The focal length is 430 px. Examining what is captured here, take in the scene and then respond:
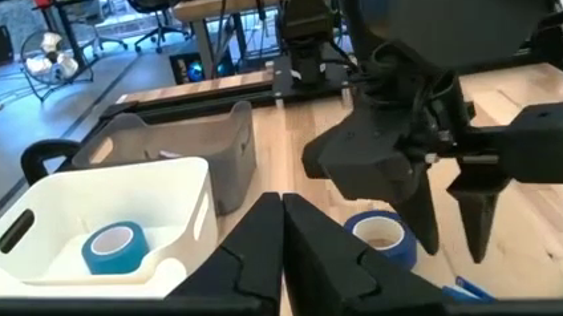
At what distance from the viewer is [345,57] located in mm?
722

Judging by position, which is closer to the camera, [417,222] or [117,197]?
[417,222]

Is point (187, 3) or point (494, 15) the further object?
point (187, 3)

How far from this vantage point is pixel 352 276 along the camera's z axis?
2.62 inches

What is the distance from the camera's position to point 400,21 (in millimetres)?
183

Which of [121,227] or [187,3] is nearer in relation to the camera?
[121,227]

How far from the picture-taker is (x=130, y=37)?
436.0 centimetres

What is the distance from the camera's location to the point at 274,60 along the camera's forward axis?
32.86 inches

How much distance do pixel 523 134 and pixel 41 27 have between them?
5.024 meters

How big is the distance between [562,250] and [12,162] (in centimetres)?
314.6

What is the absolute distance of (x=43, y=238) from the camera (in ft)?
1.405

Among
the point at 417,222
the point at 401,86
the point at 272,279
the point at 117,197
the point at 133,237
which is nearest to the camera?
the point at 272,279

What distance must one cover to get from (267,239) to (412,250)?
31.2 centimetres

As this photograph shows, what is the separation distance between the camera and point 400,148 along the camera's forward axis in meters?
0.237

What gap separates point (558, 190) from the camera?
430 millimetres

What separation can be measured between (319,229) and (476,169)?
0.703 ft

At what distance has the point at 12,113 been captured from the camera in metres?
3.625

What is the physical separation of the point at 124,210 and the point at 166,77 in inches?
134.49

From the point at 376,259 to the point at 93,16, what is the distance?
181.30 inches

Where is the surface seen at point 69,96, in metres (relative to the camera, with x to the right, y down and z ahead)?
(-1.929, -0.561, 3.733)

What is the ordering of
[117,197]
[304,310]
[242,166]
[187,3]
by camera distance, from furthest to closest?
[187,3] > [242,166] > [117,197] > [304,310]

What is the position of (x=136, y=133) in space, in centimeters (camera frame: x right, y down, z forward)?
(-20.4, -3.4, 58.7)

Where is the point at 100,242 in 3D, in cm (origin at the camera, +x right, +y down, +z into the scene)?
(-17.9, 8.3, 41.4)
